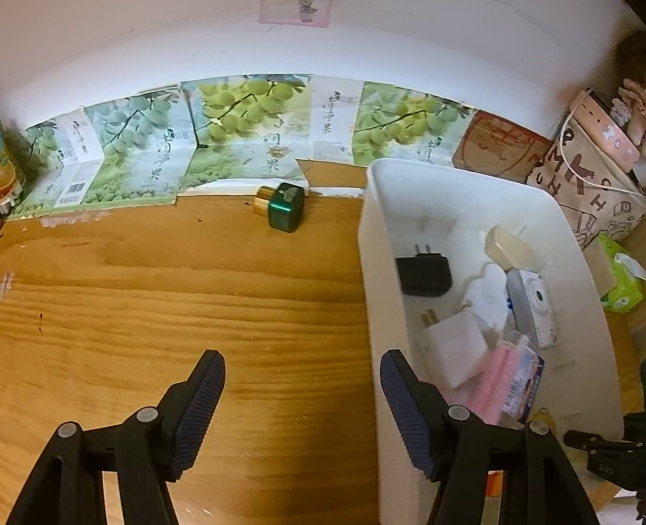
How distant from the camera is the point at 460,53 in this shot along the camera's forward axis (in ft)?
0.840

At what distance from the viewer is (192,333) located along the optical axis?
23.0 cm

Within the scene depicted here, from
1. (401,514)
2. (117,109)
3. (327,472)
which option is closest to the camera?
(401,514)

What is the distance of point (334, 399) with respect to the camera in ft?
0.713

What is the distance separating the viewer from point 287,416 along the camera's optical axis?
206mm

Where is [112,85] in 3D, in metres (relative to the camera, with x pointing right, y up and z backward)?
(-0.254, 0.229, -0.249)

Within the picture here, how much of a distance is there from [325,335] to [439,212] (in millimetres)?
178

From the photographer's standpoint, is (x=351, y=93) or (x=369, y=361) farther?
(x=351, y=93)

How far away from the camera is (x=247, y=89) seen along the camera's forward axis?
0.983 feet

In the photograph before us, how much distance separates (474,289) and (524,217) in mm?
136

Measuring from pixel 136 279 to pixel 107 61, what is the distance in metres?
0.274

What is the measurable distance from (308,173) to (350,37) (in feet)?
0.571

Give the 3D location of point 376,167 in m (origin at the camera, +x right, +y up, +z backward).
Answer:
(0.047, 0.081, -0.241)

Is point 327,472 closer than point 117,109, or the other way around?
point 327,472

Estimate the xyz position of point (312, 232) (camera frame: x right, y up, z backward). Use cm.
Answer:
(-1.0, 3.1, -30.1)

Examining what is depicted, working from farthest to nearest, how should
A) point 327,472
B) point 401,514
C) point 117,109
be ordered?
point 117,109
point 327,472
point 401,514

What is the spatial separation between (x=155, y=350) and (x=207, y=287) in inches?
3.00

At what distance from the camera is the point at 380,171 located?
0.246 metres

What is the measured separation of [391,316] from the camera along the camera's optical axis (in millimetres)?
186

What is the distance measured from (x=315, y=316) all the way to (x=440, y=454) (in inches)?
7.72

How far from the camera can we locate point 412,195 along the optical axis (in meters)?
0.276

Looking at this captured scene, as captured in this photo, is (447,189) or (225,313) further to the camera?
(447,189)

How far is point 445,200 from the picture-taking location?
283mm
